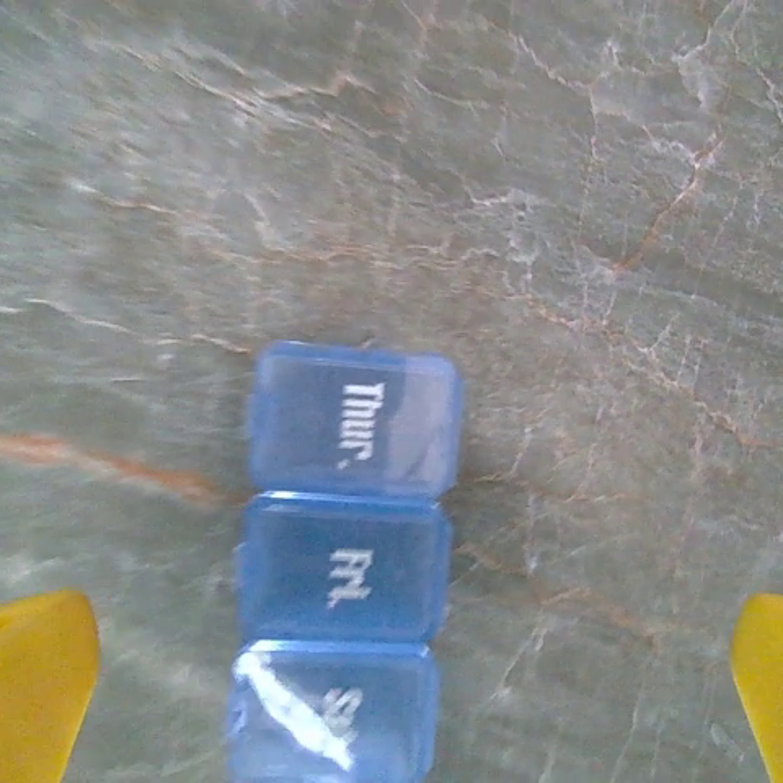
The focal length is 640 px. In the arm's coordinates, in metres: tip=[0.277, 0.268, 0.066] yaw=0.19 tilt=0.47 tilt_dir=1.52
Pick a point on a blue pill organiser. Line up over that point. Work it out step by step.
Blue pill organiser: at (330, 566)
Spot straight below the gripper: (398, 568)
Error right in the picture ≈ -0.013 m
Error up in the picture ≈ 0.000 m
Picture right, in the arm's axes = (cos(yaw), sin(yaw)) = (cos(0.19), sin(0.19)) = (0.982, 0.189)
Picture up, in the arm's axes = (-sin(yaw), cos(yaw)) = (-0.189, 0.982)
Move = error right × picture right + error up × picture up = -0.013 × (0.982, 0.189) + 0.000 × (-0.189, 0.982) = (-0.013, -0.002) m
New position = tip + move = (0.277, 0.268) + (-0.013, -0.002) = (0.264, 0.266) m
Length of the move = √((-0.013)² + (-0.002)²) = 0.013 m
Lined up before moving (within 0.02 m)? 0.013 < 0.02, so yes
